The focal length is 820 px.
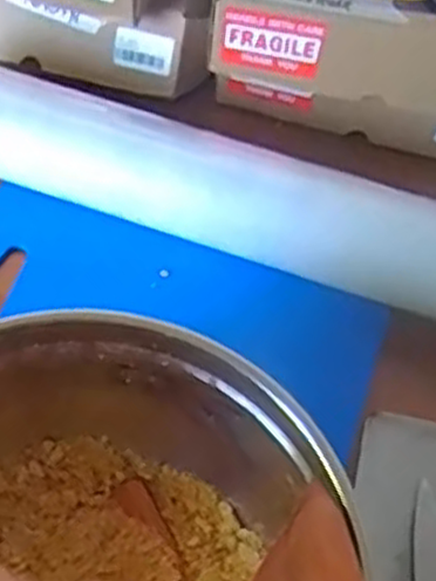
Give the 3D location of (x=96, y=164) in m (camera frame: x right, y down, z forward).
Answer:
(-0.096, -0.096, 0.664)

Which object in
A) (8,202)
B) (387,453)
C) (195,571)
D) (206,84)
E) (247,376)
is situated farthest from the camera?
(206,84)

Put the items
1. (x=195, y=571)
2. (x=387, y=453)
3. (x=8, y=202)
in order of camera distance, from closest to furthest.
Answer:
(x=195, y=571), (x=387, y=453), (x=8, y=202)

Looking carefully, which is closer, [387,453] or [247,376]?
[247,376]

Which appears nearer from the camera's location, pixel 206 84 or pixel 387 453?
pixel 387 453

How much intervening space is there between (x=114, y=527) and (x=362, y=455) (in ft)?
0.652

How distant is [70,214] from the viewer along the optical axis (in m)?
0.676

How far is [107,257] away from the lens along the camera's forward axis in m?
0.675

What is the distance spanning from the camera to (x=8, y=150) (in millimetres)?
675

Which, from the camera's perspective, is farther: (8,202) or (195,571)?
(8,202)

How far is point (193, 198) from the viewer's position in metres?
0.661

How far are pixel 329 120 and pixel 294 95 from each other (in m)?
0.038

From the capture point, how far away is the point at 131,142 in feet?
2.160

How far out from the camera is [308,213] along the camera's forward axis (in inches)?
25.88

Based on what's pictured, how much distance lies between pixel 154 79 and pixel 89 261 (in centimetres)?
17.9

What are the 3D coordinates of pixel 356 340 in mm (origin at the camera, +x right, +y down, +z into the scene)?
(107, 40, 645)

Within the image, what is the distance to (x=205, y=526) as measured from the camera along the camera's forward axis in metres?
0.542

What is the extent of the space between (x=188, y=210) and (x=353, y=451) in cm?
22.7

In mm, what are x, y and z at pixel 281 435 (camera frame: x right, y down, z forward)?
(37, 85, 473)

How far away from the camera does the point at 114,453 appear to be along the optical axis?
561 millimetres

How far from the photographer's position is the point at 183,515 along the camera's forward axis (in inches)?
21.53

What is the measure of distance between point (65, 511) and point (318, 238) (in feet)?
0.934

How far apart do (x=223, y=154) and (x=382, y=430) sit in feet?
0.811
